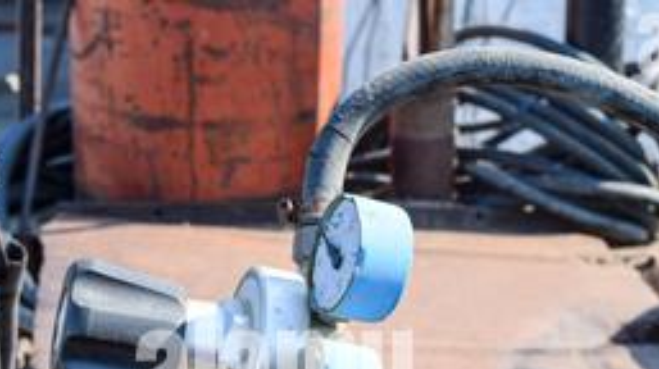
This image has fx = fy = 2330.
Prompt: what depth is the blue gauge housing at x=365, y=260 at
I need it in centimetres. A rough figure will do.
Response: Approx. 105 cm

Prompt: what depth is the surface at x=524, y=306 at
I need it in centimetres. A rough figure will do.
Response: Approx. 176 cm

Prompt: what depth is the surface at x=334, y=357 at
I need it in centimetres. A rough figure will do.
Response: Approx. 107 cm

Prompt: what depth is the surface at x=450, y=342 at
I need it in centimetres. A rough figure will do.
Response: Approx. 167 cm

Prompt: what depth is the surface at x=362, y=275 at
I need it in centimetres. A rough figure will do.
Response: Approx. 105 cm

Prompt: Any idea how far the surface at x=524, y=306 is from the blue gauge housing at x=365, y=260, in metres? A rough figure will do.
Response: Approx. 0.73 m

